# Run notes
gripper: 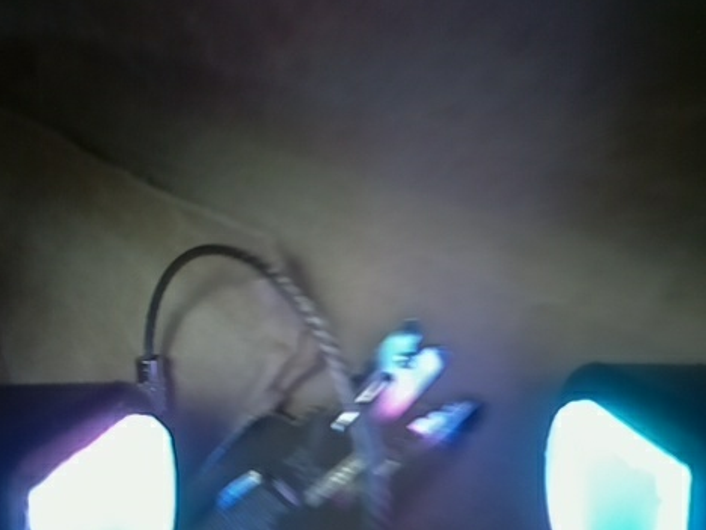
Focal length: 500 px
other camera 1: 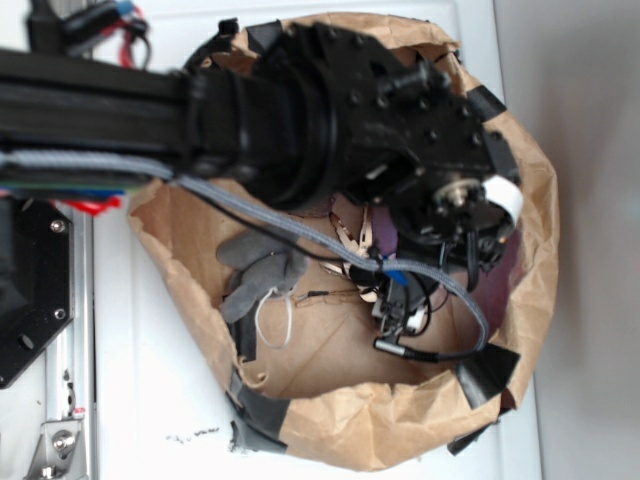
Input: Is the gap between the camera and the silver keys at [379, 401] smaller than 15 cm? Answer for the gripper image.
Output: Yes.
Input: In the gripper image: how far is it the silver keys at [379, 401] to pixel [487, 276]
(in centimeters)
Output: 2.6 cm.
